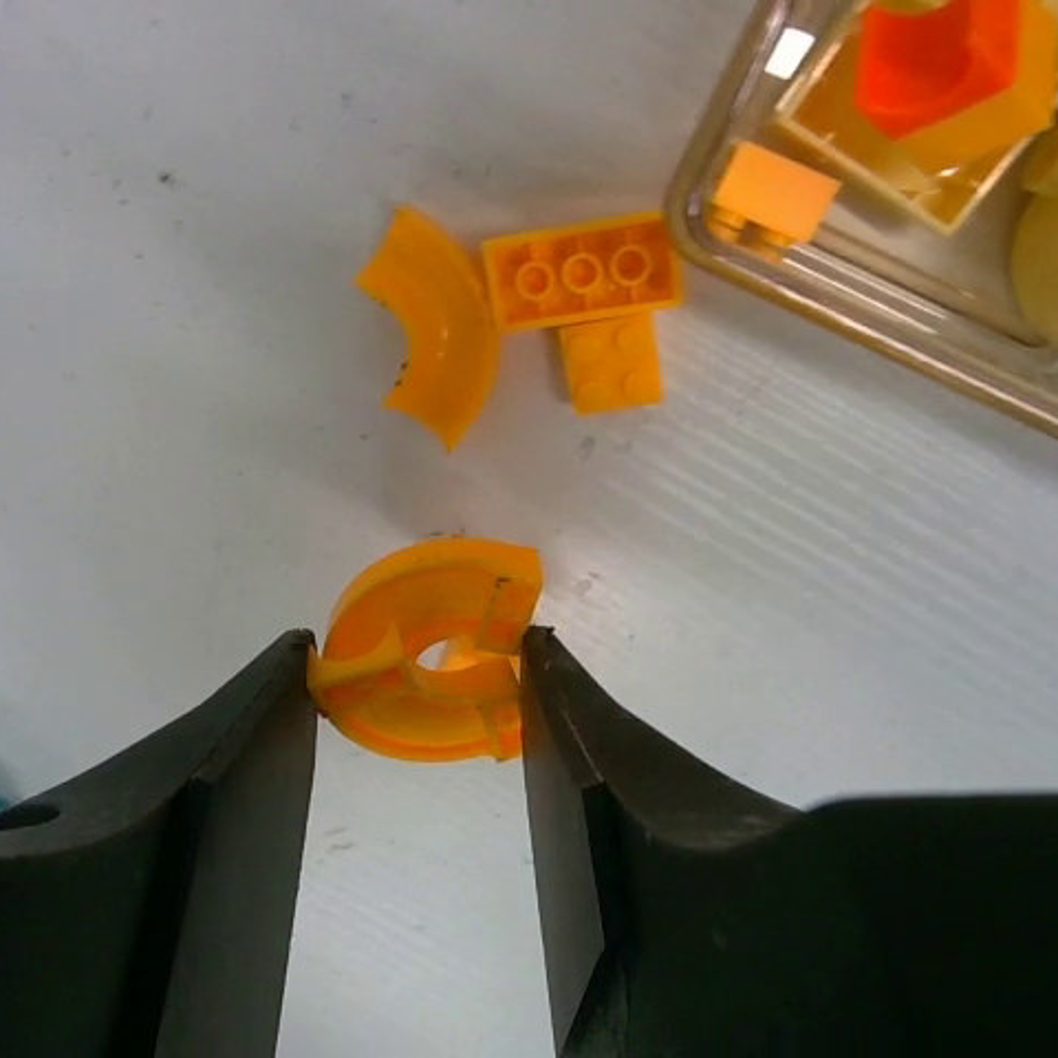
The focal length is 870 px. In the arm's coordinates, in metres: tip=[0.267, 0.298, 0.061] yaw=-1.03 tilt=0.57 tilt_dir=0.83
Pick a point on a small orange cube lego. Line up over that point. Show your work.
Small orange cube lego: at (611, 353)
Spot straight below the gripper: (421, 648)
Error right in the picture ≈ 0.030 m
Error up in the picture ≈ 0.046 m
Picture right, in the arm's axes = (cos(yaw), sin(yaw)) = (cos(-1.03), sin(-1.03)) = (0.515, -0.857)
Picture up, in the arm's axes = (-sin(yaw), cos(yaw)) = (0.857, 0.515)
Move = error right * picture right + error up * picture up = 0.030 * (0.515, -0.857) + 0.046 * (0.857, 0.515) = (0.055, -0.002) m
Goal = tip + move = (0.267, 0.298) + (0.055, -0.002) = (0.322, 0.296) m
Distance to move = sqrt(0.055^2 + (-0.002)^2) = 0.055 m
Lined up before the move (within 0.02 m)? 0.055 >= 0.02, so no
